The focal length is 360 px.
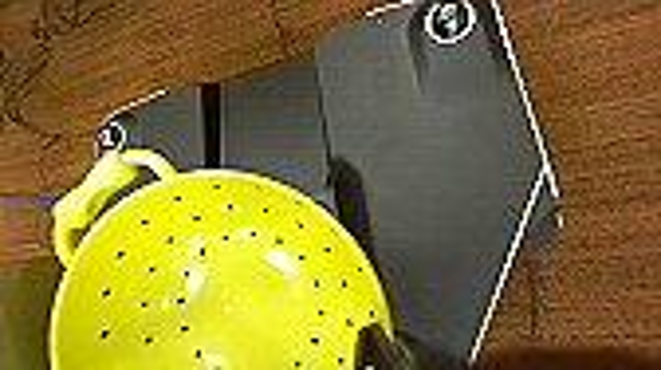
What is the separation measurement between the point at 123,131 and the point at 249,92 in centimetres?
21.7

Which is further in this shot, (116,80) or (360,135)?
(116,80)

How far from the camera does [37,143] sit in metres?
1.011

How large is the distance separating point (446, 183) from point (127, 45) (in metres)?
0.916

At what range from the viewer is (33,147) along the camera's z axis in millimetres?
1018

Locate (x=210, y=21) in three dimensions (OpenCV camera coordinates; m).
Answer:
(-0.281, -0.386, 0.838)

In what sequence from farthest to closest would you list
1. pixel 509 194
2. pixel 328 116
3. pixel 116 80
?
1. pixel 116 80
2. pixel 328 116
3. pixel 509 194

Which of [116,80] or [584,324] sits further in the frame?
[116,80]

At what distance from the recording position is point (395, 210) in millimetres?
411

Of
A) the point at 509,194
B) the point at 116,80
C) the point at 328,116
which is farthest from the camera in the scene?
the point at 116,80

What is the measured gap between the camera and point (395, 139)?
429mm

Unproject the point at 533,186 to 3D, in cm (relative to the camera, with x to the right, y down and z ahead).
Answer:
(21.0, 0.2, 36.6)

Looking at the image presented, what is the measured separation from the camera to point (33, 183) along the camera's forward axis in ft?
3.355

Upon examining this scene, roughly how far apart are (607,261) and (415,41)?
43.5cm

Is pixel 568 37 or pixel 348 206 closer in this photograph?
pixel 348 206

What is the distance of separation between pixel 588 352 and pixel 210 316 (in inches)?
28.11

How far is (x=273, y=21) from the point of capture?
771mm

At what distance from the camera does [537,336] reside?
0.590 m

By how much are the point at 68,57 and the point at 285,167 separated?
2.885 feet

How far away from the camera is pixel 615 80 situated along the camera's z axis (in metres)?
0.516

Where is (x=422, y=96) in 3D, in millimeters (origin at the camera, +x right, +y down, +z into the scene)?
(112, -107, 428)

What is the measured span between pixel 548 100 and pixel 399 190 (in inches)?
11.43

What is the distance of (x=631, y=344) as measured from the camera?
0.545 metres
